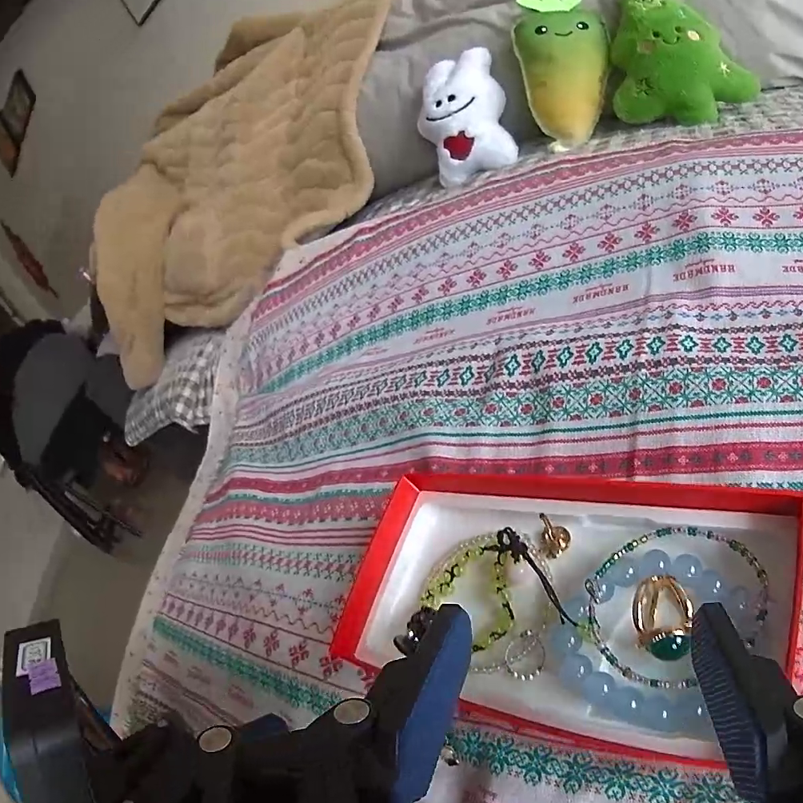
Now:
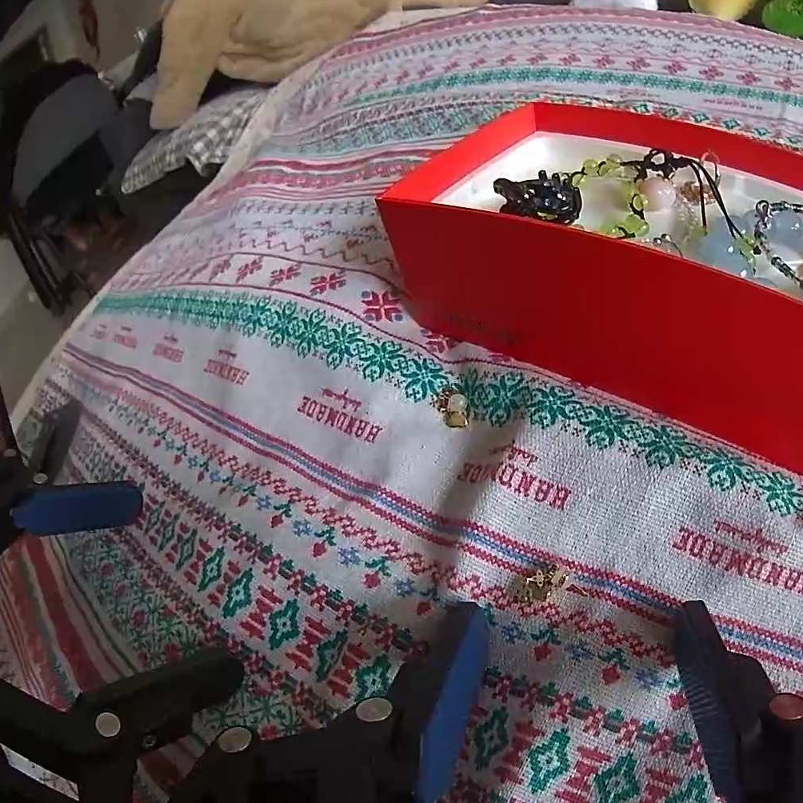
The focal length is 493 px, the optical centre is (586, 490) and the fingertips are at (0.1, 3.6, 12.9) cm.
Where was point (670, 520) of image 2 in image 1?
out of view
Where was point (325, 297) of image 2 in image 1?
[334, 679]
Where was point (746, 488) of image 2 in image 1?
[633, 795]
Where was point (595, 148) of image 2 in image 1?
[468, 508]
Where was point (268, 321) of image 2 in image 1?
[303, 698]
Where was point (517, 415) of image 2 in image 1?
[482, 765]
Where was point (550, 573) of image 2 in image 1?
out of view
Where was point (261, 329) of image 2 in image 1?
[301, 703]
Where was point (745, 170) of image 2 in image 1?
[588, 502]
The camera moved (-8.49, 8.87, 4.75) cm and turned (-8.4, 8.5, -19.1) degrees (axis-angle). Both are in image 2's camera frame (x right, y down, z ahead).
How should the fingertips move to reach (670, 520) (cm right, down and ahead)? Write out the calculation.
Match in image 1: out of view, so can't triangulate
Depth ≈ 12.8 cm
Right of the camera = (x − centre x) × depth ÷ focal length = (670 − 586) × 12.8 ÷ 493 = 2.2 cm
Down from the camera = (y − centre y) × depth ÷ focal length = (520 − 490) × 12.8 ÷ 493 = 0.8 cm
Offset = (right, down, depth) − fingertips = (2.2, 0.8, 12.8) − (0.1, 3.6, 12.9) = (2.1, -2.8, -0.1) cm
Between the fingers? no
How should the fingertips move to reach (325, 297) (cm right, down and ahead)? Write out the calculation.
Match in image 1: (334, 679)
Lens distortion: too large to triangulate
Depth ≈ 16.2 cm
Right of the camera ≈ -10.1 cm
Down from the camera ≈ -7.5 cm
Offset = (right, down, depth) − fingertips = (-10.1, -7.5, 16.2) − (0.1, 3.6, 12.9) = (-10.2, -11.1, 3.3) cm
Between the fingers? no
